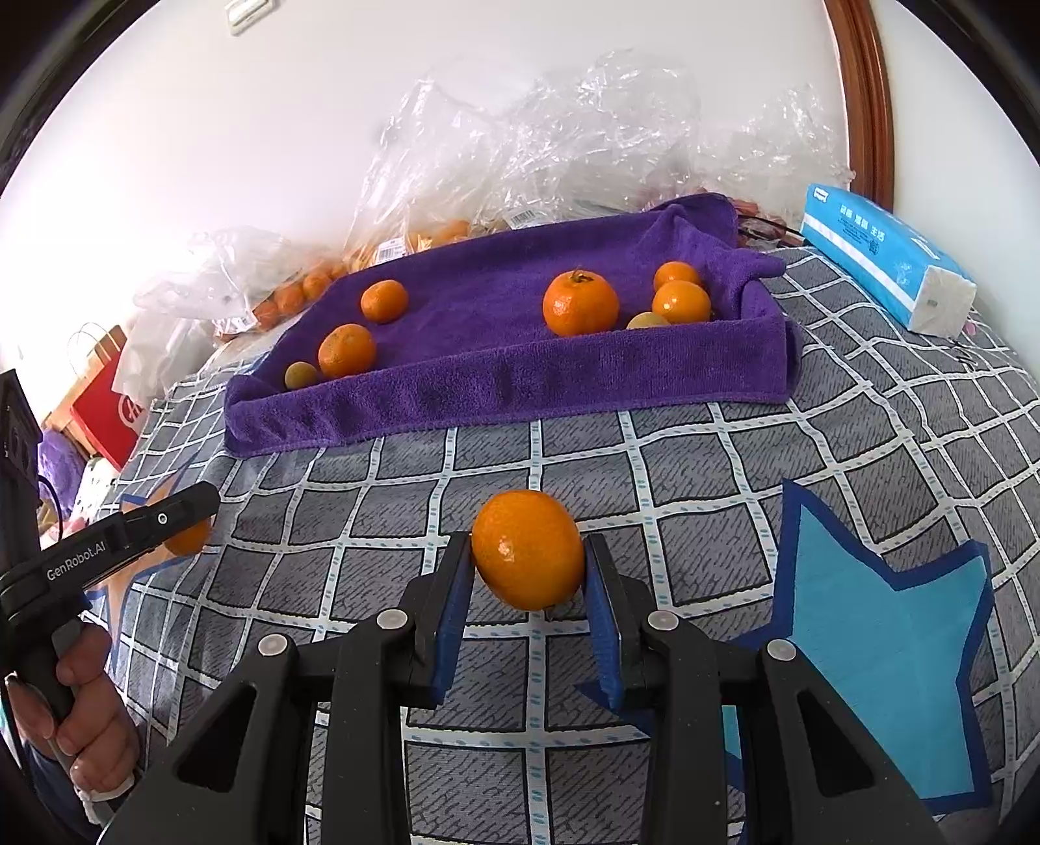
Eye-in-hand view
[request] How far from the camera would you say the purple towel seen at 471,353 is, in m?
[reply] 0.179 meters
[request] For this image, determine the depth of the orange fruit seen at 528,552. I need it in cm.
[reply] 9.9 centimeters
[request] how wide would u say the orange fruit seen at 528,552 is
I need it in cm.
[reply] 2.9 centimeters
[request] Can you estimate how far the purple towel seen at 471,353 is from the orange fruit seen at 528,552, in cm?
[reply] 10.9 centimeters
